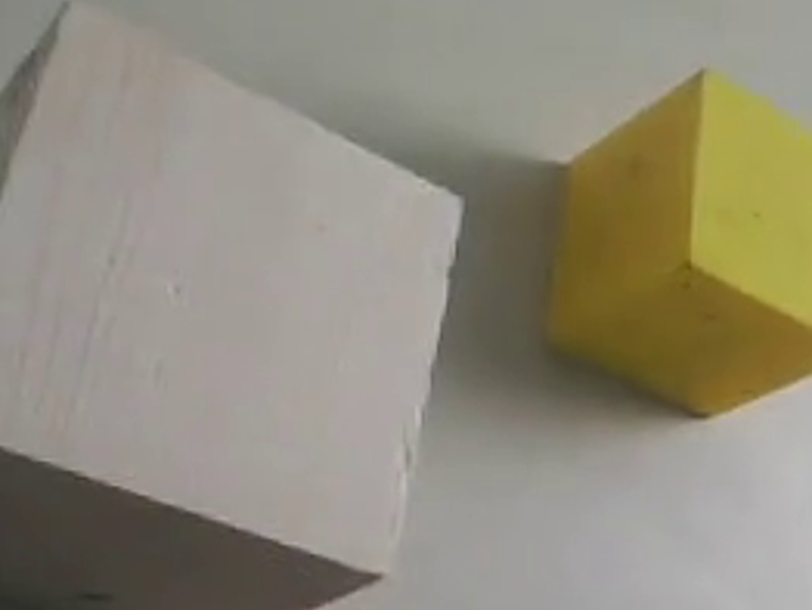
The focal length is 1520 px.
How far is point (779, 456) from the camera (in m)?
0.45
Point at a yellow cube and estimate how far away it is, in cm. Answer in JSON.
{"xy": [711, 252], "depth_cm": 36.7}
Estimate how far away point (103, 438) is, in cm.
23.9
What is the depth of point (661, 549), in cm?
40.7
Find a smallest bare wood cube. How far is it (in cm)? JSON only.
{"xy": [134, 422], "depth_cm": 24.3}
